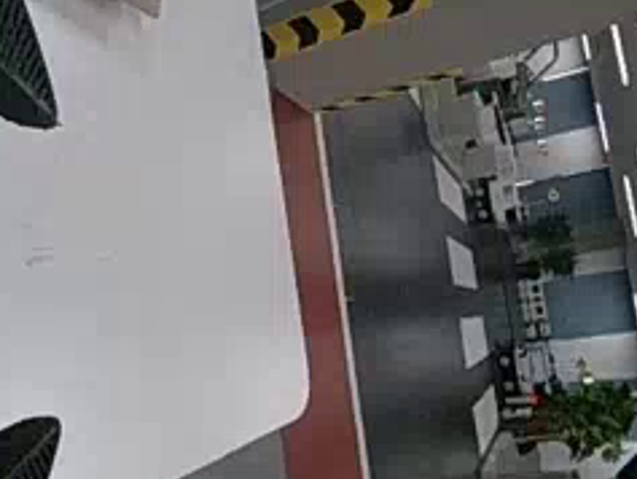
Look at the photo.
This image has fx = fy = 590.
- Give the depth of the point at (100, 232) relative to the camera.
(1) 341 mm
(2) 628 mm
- (1) 341 mm
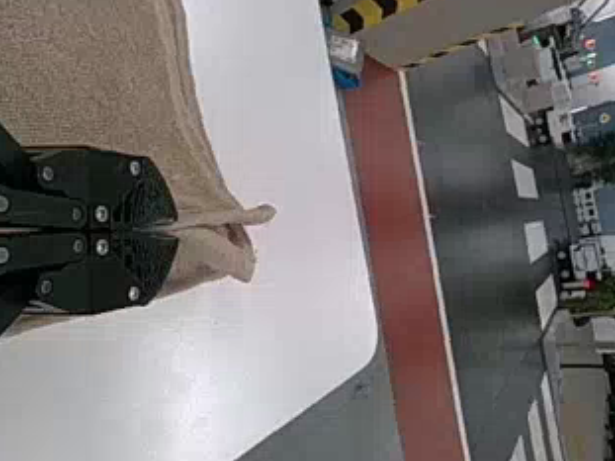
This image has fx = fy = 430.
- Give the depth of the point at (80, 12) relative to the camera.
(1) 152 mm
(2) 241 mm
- (2) 241 mm
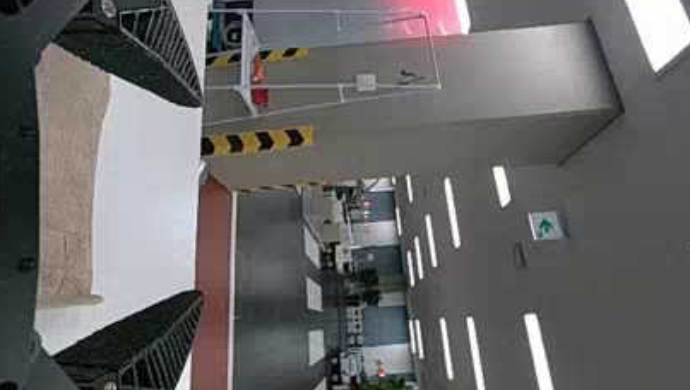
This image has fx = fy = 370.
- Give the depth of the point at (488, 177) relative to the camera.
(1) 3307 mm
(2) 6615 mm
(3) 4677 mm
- (3) 4677 mm
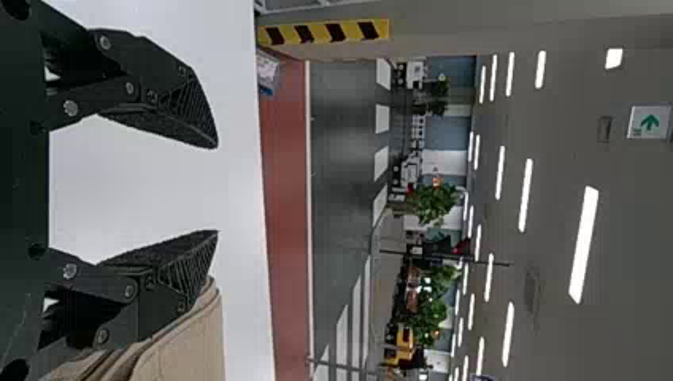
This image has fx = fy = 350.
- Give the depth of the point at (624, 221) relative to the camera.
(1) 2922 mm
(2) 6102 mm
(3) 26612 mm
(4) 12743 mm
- (1) 2922 mm
